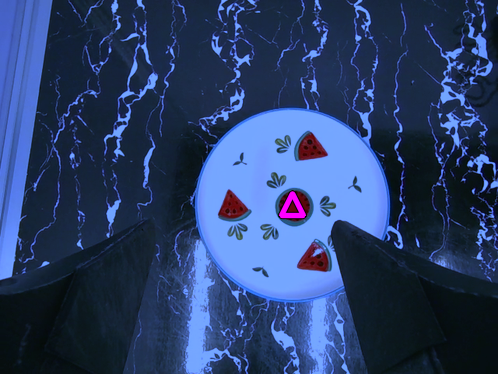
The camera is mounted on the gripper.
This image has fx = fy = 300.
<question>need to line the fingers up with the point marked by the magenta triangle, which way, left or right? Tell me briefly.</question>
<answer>I'd say right.</answer>
